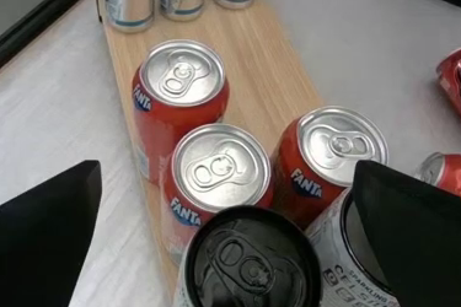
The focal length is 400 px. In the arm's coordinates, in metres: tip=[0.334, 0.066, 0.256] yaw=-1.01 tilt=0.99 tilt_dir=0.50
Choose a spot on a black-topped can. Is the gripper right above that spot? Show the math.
Black-topped can: at (248, 283)
Where the gripper would land: (199, 247)
Error right in the image ≈ 0.020 m
Error up in the image ≈ -0.014 m
Image right, in the arm's axes = (cos(yaw), sin(yaw)) = (cos(-1.01), sin(-1.01)) = (0.532, -0.847)
Image up, in the arm's axes = (-sin(yaw), cos(yaw)) = (0.847, 0.532)
Move = error right · image right + error up · image up = 0.020 · (0.532, -0.847) + (-0.014) · (0.847, 0.532) = (-0.001, -0.024) m
Goal = tip + move = (0.334, 0.066) + (-0.001, -0.024) = (0.333, 0.042) m
Distance to move = √((-0.001)² + (-0.024)²) = 0.024 m
Lined up (within 0.02 m)? 0.024 ≥ 0.02, so no
